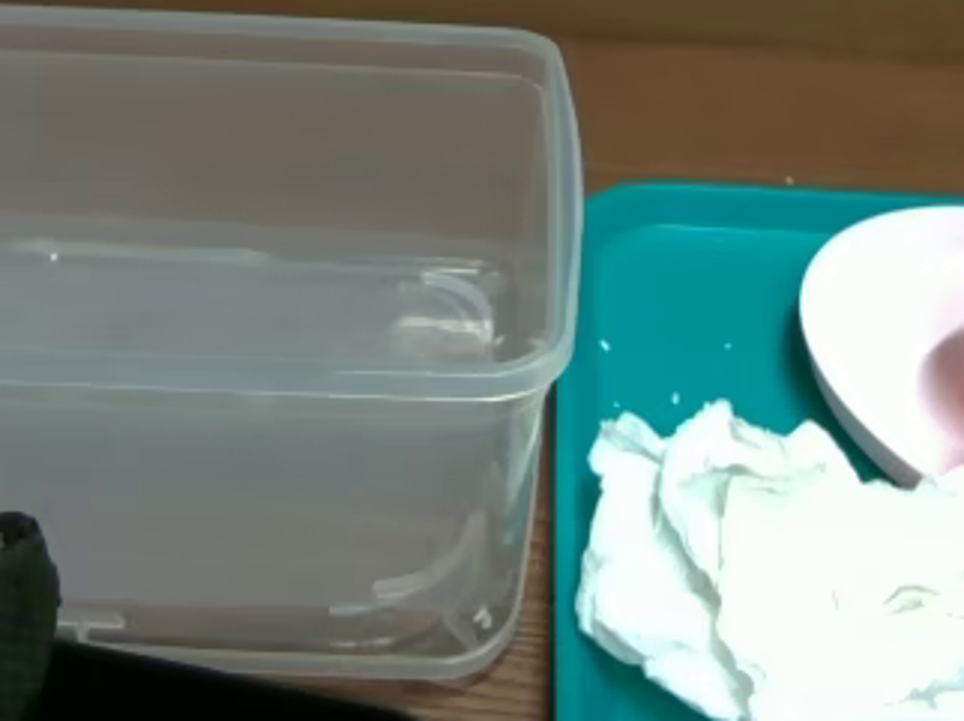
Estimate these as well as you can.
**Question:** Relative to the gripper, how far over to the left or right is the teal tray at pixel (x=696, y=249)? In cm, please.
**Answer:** Right 7cm

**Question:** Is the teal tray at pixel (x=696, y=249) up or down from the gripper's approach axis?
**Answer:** Down

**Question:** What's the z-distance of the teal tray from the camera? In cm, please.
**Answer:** 42cm

